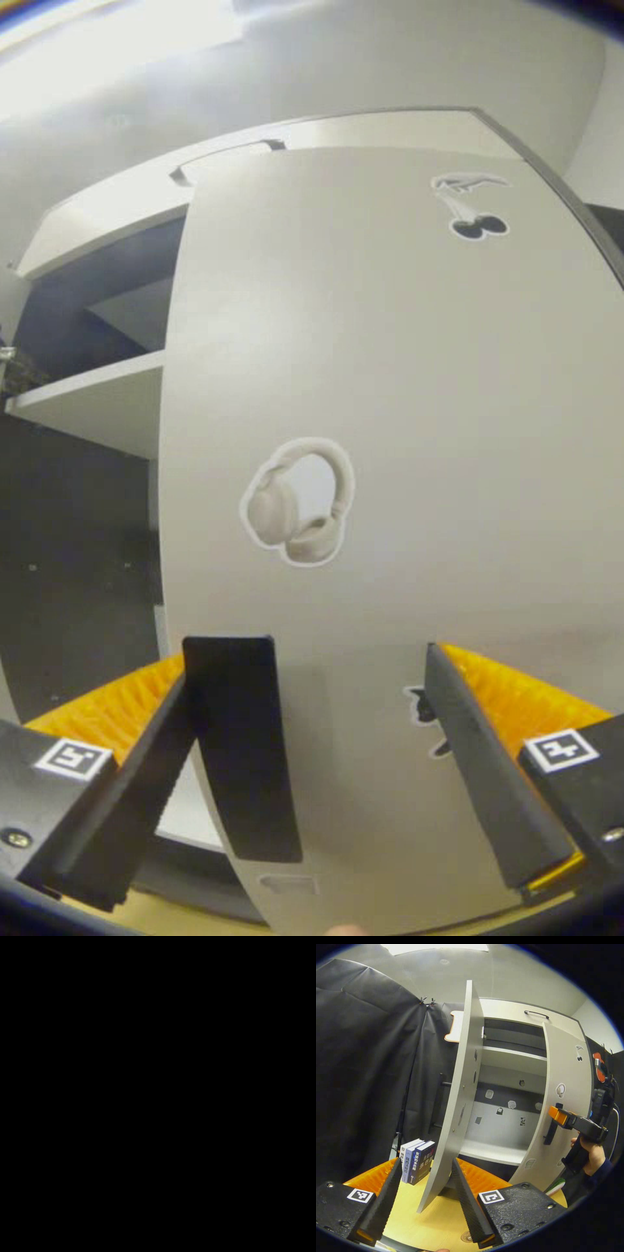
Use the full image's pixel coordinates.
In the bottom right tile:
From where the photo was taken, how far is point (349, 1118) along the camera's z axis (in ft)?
1.30

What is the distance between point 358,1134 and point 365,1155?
0.541 feet

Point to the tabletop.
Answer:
(420, 1226)

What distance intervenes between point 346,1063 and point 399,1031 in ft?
1.10

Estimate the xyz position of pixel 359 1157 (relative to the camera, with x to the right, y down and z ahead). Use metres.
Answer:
(-0.528, 0.354, 0.460)

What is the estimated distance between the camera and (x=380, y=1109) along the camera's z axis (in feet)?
1.87

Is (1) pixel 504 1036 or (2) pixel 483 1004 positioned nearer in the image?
(2) pixel 483 1004

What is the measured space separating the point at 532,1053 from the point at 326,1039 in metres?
0.96

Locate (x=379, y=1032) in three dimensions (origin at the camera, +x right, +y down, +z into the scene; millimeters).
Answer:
(-379, -352, 448)

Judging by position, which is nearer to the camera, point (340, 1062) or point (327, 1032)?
point (327, 1032)

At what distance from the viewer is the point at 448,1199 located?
1.491ft

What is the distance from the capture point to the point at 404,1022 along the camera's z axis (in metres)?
0.56

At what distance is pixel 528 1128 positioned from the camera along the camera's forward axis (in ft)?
2.20

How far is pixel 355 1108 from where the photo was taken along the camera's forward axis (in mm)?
424

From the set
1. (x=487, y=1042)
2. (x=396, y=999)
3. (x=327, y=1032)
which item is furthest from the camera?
(x=487, y=1042)

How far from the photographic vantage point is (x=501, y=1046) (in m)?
0.72

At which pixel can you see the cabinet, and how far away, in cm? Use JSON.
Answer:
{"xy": [510, 1123], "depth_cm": 69.2}

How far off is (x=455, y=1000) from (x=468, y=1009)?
609 mm

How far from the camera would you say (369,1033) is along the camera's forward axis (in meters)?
0.40
